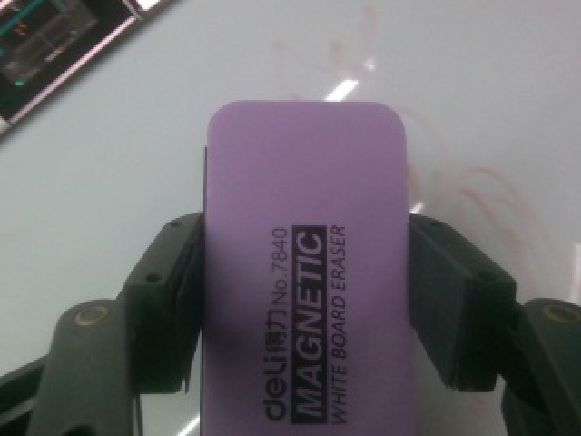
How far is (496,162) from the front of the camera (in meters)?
0.128

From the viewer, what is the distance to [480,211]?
126 millimetres

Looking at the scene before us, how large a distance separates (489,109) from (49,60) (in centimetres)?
170.0

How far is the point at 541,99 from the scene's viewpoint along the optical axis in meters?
0.131

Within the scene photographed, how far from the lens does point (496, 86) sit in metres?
0.131

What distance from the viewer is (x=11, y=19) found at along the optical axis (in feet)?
4.240

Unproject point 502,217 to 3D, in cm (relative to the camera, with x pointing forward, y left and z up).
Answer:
(12.6, -6.5, 0.0)

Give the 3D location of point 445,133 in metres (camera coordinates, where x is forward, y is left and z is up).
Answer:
(0.129, -0.050, 0.027)

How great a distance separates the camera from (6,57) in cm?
133.2

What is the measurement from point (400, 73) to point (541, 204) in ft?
0.202

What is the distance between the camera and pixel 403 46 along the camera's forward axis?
0.138m

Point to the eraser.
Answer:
(307, 273)

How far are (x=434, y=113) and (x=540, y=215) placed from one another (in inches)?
1.78

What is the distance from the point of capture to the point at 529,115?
13.0cm
